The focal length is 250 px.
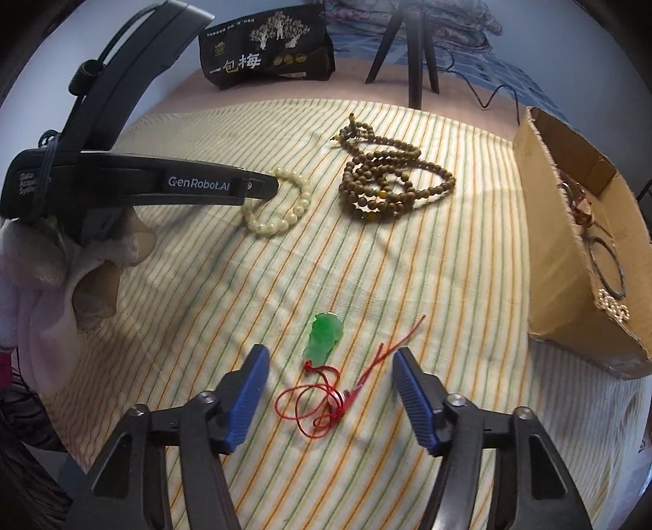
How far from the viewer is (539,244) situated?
0.417ft

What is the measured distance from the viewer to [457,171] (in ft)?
0.603

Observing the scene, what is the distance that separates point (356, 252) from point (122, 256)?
13.7 centimetres

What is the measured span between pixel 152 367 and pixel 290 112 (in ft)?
0.958

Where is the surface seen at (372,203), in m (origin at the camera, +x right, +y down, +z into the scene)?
(0.029, -0.052, 0.156)

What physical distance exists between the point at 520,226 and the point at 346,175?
146 mm

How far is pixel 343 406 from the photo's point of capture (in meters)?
0.114

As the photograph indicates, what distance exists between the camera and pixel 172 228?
0.177 m

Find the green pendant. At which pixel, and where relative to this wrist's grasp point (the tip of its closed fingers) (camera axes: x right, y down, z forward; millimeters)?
(324, 334), offset (-3, -8, 4)

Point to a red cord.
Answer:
(322,404)

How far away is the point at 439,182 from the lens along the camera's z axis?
0.583 feet

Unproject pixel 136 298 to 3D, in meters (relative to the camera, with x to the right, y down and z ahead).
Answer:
(-0.149, 0.012, 0.153)

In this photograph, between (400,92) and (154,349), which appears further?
(400,92)

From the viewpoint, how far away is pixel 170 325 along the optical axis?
14.1 cm

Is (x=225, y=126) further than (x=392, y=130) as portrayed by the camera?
Yes

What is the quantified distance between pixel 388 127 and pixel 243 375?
0.253 metres

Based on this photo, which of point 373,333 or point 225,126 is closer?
point 373,333

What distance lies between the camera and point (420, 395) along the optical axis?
8.0 centimetres

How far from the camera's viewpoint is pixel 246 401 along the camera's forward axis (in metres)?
0.081
